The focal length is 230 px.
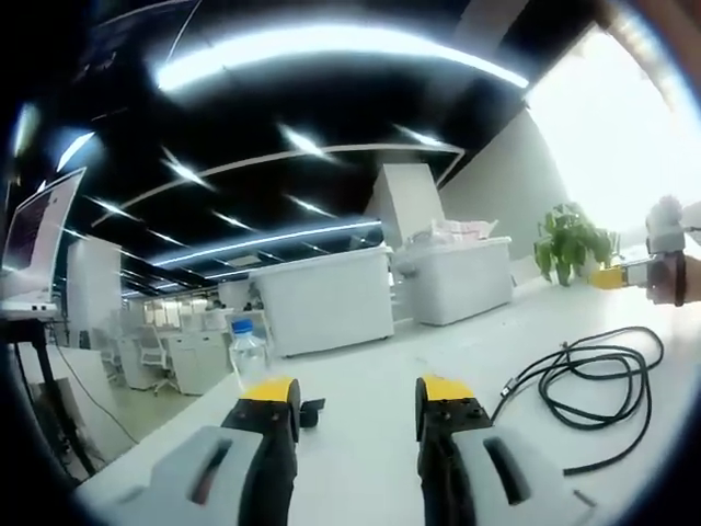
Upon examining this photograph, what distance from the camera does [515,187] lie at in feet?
7.682

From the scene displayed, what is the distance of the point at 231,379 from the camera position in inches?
17.58

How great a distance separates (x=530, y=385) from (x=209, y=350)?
274.1 cm

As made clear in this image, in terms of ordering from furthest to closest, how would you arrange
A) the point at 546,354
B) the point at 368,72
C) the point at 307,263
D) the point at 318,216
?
the point at 318,216
the point at 368,72
the point at 307,263
the point at 546,354

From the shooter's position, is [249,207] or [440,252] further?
[249,207]

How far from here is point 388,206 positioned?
3.154 meters

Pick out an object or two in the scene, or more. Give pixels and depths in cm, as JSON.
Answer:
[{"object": "long white desktop", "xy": [439, 352], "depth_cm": 43.8}, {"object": "blue cap", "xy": [242, 327], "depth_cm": 30.9}]

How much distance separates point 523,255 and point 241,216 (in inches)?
182.09

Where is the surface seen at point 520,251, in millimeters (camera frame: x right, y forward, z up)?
(2091, 2458, 204)

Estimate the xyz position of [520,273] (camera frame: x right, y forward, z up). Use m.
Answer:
(1.031, 1.214, -0.039)

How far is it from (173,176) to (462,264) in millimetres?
3385

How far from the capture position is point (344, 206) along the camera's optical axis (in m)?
4.316

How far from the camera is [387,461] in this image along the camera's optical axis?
147 mm

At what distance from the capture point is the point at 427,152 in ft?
9.927

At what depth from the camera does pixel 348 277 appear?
656mm

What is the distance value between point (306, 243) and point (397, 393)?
5095 mm

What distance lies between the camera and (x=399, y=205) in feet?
9.642

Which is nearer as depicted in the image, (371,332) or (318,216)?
(371,332)
